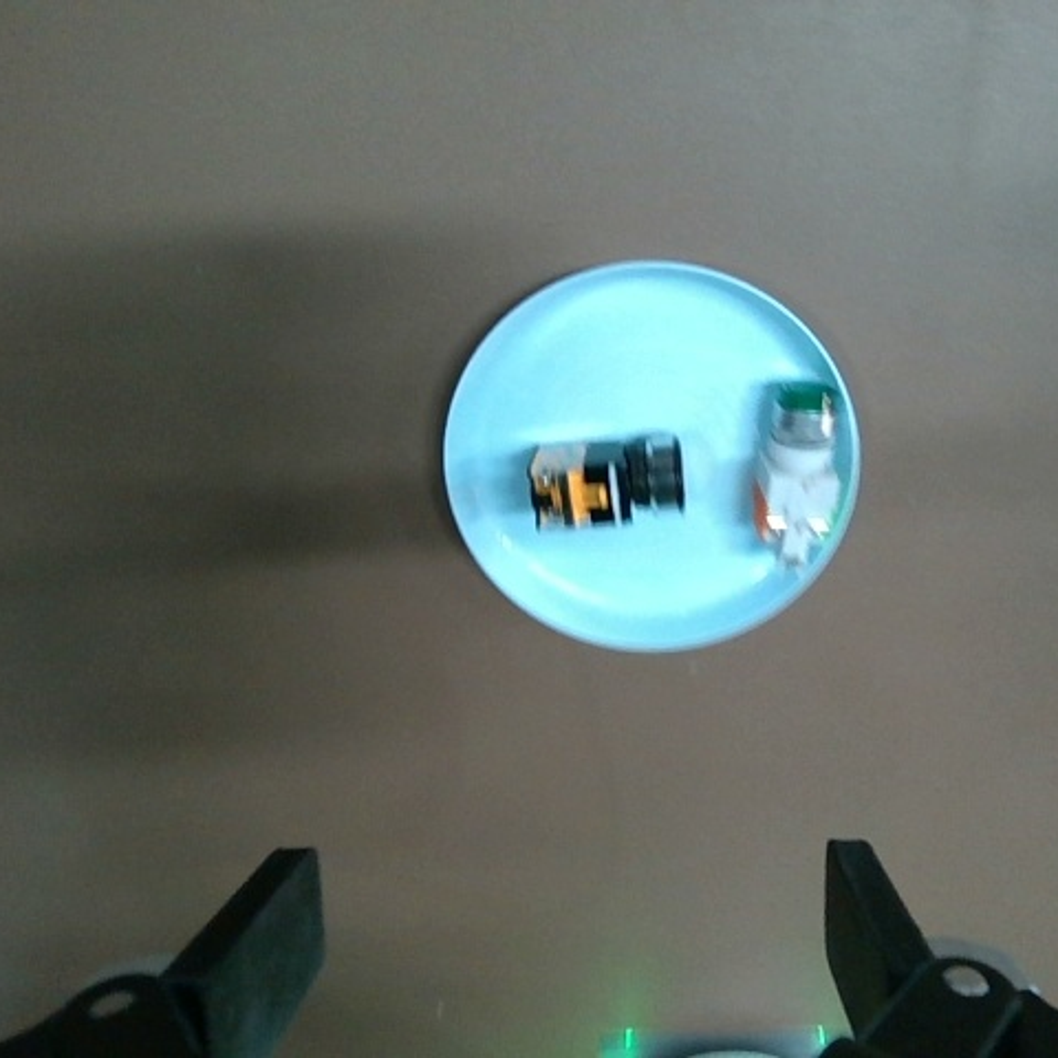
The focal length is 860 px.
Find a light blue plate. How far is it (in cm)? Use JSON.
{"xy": [638, 347], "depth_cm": 37.3}
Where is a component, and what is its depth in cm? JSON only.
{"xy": [589, 483], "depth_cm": 36.7}
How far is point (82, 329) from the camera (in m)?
0.371
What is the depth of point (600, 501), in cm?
36.9
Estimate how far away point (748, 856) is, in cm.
51.0
